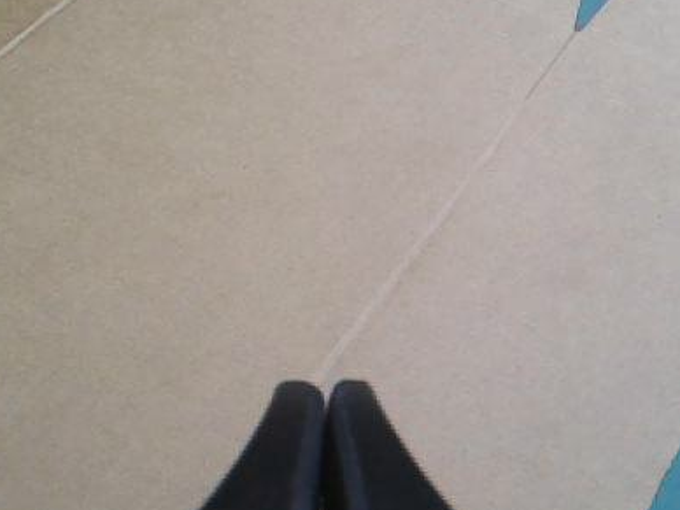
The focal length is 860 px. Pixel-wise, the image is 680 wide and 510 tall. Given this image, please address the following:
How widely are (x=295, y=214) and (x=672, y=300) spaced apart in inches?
5.09

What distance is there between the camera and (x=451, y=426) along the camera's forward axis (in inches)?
10.53

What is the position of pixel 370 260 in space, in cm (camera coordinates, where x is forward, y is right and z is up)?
(29.6, 1.0, -0.2)

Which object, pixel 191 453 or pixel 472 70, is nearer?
pixel 191 453

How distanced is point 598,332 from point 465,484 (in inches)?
2.69

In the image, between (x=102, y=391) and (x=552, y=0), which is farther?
(x=552, y=0)

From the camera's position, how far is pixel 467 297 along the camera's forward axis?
0.951 ft

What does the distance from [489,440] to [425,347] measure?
0.114ft

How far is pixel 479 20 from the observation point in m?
0.357

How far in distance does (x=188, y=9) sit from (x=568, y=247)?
181 mm

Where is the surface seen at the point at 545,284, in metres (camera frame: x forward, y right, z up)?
(0.293, 0.069, -0.010)

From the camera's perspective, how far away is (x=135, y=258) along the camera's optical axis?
0.295 meters

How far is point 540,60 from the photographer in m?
0.345

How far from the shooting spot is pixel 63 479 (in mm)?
256

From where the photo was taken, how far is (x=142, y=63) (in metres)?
0.339

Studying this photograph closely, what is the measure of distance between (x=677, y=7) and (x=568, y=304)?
0.152m

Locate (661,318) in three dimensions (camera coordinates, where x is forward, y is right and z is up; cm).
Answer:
(28.8, 10.4, -2.0)

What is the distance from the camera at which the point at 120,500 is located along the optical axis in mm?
254

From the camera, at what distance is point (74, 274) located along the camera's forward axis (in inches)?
11.46

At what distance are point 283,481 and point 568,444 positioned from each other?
192 millimetres

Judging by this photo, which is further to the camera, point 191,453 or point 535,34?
point 535,34
